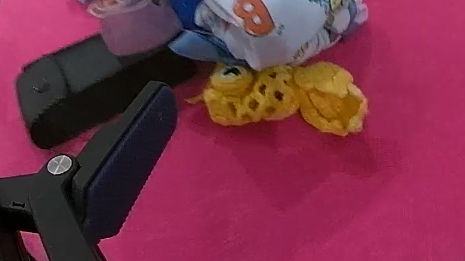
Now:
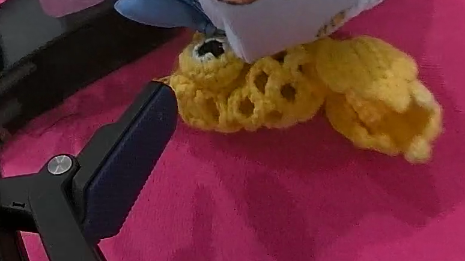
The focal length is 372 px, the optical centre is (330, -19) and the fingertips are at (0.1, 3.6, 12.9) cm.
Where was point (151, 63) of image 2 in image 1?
[185, 88]
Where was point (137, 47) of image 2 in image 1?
[175, 77]
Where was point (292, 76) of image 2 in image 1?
[280, 86]
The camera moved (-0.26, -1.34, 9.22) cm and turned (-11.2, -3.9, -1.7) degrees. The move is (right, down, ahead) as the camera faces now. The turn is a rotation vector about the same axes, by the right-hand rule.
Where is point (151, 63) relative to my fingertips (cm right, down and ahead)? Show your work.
In image 1: (185, 88)
Lens distortion: noticeable, but triangulation still works here
Corrected for the turn = (185, 88) rotated by (11.2, 3.9, 1.7) degrees = (216, 7)
Disparity in x = 216 - 151 = 65 px
Pixels from centre = 216 - 330 = -114 px
Depth = (focal length * move right - pixels from centre * move ahead) / disparity = (372 * (-0.26) - (-114) * 9.22) / 65 = (-96.72 - (-1051.08)) / 65 = 954.36 / 65 = 14.7 cm
Right of the camera: about -7.9 cm
Down from the camera: about 3.6 cm
From the fingertips = (right, down, depth) - fingertips = (-7.9, 3.6, 14.7) - (0.1, 3.6, 12.9) = (-8.0, 0.0, 1.8) cm
If I closed now, would that point be between the fingertips? no
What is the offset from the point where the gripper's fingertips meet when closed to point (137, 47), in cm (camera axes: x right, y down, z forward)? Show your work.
In image 1: (175, 77)
Lens distortion: noticeable, but triangulation still works here
Corrected for the turn = (175, 77) rotated by (11.2, 3.9, 1.7) degrees = (206, -3)
Disparity in x = 206 - 137 = 69 px
Pixels from centre = 206 - 330 = -124 px
Depth = (focal length * move right - pixels from centre * move ahead) / disparity = (372 * (-0.26) - (-124) * 9.22) / 69 = (-96.72 - (-1143.28)) / 69 = 1046.56 / 69 = 15.2 cm
Right of the camera: about -8.9 cm
Down from the camera: about 3.0 cm
From the fingertips = (right, down, depth) - fingertips = (-8.9, 3.0, 15.2) - (0.1, 3.6, 12.9) = (-9.0, -0.6, 2.3) cm
If I closed now, would that point be between the fingertips? no
